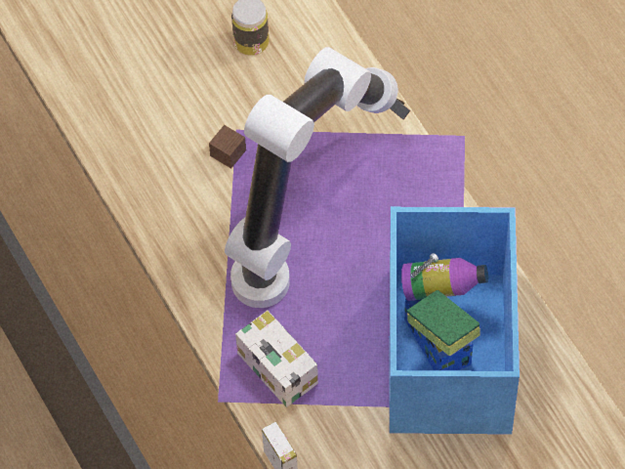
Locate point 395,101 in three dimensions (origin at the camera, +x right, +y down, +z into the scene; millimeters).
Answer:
(139, -224, 4161)

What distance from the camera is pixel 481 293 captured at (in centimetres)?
414.7

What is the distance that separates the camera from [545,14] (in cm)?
513.3

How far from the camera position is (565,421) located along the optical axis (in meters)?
4.037

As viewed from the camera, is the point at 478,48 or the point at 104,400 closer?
the point at 104,400

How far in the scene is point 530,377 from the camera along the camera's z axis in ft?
13.371

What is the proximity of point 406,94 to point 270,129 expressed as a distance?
4.183 ft

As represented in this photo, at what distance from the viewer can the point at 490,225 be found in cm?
401.1

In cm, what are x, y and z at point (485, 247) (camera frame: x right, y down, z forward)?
(28.6, 2.2, 407.9)

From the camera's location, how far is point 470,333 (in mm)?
3941

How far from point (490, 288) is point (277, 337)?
38.2 cm

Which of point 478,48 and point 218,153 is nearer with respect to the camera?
point 218,153

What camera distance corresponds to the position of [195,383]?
15.568ft

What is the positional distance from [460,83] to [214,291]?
108.7 centimetres

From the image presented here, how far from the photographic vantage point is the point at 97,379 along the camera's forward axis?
397.7 centimetres

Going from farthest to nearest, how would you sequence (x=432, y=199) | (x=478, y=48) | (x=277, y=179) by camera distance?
(x=478, y=48) → (x=432, y=199) → (x=277, y=179)

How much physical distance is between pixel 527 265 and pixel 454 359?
33.69 inches
